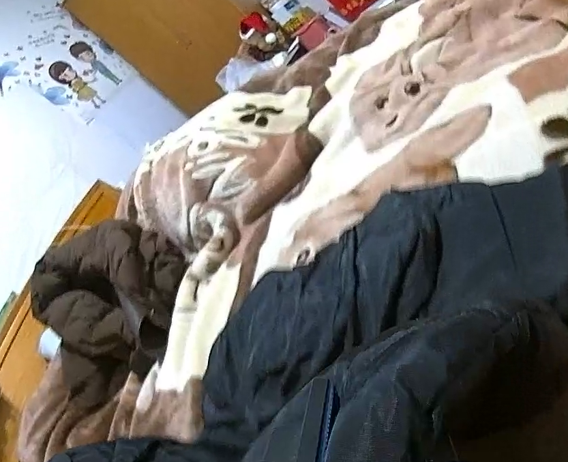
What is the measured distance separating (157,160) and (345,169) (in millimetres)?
591

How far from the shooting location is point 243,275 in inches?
32.33

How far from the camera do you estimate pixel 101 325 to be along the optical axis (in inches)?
37.32

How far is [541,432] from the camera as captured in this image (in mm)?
225

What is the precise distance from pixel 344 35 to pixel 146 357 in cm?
107.3

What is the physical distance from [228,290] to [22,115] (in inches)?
71.79

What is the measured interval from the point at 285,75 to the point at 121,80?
1720 mm

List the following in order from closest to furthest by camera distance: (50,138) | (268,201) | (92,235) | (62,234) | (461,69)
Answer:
(461,69), (268,201), (92,235), (62,234), (50,138)

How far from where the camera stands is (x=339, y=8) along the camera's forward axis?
2.51 m

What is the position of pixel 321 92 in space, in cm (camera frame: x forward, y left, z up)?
(112.1, -9.3, 38.5)

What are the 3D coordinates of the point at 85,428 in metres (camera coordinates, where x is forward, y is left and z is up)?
(0.883, 0.518, -0.463)

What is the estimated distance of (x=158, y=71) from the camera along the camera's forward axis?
2611 millimetres

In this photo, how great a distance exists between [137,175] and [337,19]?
6.606 feet

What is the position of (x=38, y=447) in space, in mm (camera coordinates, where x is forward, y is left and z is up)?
(872, 685, -530)

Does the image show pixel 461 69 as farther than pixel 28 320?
No

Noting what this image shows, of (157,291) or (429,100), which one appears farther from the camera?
(157,291)

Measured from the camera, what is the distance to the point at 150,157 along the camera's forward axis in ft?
3.83

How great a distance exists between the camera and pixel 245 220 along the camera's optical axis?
0.98 meters

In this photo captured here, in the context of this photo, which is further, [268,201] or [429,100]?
[268,201]

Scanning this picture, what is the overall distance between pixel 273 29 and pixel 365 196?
191.1cm

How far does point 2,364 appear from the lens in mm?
1215

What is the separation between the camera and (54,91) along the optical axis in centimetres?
208.4

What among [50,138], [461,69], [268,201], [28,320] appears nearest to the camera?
[461,69]
